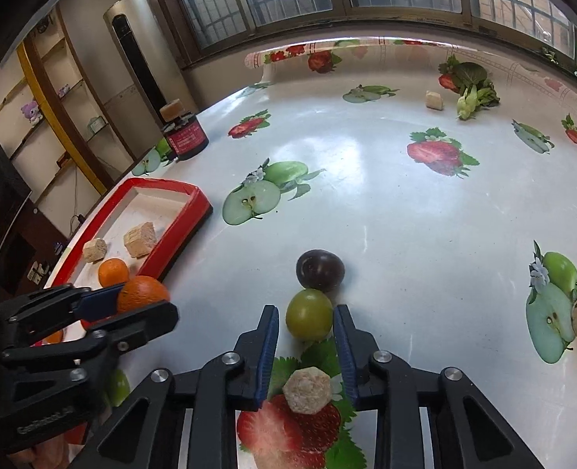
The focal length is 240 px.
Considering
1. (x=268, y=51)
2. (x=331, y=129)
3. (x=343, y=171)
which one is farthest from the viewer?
(x=268, y=51)

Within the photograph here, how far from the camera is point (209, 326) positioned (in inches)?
5.87

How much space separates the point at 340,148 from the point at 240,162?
0.381 ft

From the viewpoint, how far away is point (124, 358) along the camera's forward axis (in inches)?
5.86

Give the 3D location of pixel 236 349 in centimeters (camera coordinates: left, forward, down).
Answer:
(2.0, 8.1, 4.3)

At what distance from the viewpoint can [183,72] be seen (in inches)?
61.54

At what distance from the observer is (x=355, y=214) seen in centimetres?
17.3

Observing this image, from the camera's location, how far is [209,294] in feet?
0.54

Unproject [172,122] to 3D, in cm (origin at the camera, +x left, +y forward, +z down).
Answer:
(17.1, 29.7, -16.6)

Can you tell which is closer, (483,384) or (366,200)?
(483,384)

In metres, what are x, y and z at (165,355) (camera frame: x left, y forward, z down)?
(0.092, 0.143, 0.085)

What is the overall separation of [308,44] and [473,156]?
346 mm

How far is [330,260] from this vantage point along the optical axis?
0.13 metres

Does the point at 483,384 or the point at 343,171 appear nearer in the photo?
the point at 483,384

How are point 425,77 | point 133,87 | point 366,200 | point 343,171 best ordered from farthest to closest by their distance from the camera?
point 133,87 → point 425,77 → point 343,171 → point 366,200

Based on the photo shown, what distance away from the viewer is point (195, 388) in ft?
0.20

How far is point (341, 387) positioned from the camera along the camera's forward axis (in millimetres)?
105

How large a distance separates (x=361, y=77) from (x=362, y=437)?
1.629 ft

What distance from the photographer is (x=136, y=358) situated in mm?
146

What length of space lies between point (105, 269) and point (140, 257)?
43 mm

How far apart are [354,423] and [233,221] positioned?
0.18 meters

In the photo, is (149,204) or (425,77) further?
(425,77)

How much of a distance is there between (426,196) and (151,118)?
7.396 ft
